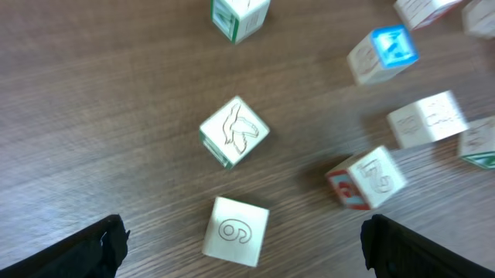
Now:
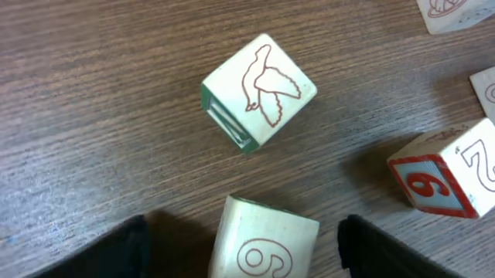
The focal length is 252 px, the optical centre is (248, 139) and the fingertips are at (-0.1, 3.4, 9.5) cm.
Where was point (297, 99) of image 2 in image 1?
[256, 136]
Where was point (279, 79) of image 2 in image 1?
[245, 124]
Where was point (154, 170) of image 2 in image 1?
[168, 181]
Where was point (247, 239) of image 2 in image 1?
[225, 219]
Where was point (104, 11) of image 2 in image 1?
[137, 77]
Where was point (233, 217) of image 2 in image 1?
[216, 207]
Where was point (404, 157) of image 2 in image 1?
[333, 171]
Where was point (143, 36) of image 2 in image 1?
[162, 93]
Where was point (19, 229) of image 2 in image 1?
[85, 218]
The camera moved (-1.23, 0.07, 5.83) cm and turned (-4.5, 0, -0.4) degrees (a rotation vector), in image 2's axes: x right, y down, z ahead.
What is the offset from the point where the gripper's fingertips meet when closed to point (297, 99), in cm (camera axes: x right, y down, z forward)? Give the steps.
Same point in image 1: (256, 136)
Lens distortion: small
Without the rotation = (256, 136) rotated by (4.5, 0, 0.4) degrees = (256, 116)
Shift in x = 256 - 297 = -41 px
Pixels from centre = 256 - 248 = 8 px
Depth = (focal length · move right - pixels from centre · move ahead) / shift = (252 · (-1.23) - 8 · 5.83) / (-41) = (-309.96 - 46.64) / (-41) = -356.6 / (-41) = 8.7 cm
Right of the camera = (x - centre x) · depth / focal length = (297 - 248) · 8.7 / 252 = 1.7 cm
Down from the camera = (y - centre y) · depth / focal length = (99 - 139) · 8.7 / 252 = -1.4 cm
From the fingertips = (right, down, depth) - fingertips = (1.7, -1.4, 8.7) - (-0.1, 3.4, 9.5) = (1.8, -4.8, -0.8) cm
Between the fingers? no
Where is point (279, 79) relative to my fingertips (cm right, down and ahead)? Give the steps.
Same point in image 1: (245, 124)
Lens distortion: small
Without the rotation = (245, 124) rotated by (4.5, 0, 0.4) degrees = (245, 104)
Shift in x = 245 - 279 = -34 px
Pixels from centre = 245 - 248 = -3 px
Depth = (focal length · move right - pixels from centre · move ahead) / shift = (252 · (-1.23) - (-3) · 5.83) / (-34) = (-309.96 - (-17.49)) / (-34) = -292.47 / (-34) = 8.6 cm
Right of the camera = (x - centre x) · depth / focal length = (279 - 248) · 8.6 / 252 = 1.1 cm
Down from the camera = (y - centre y) · depth / focal length = (79 - 139) · 8.6 / 252 = -2.0 cm
From the fingertips = (right, down, depth) - fingertips = (1.1, -2.0, 8.6) - (-0.1, 3.4, 9.5) = (1.2, -5.4, -0.9) cm
Between the fingers? no
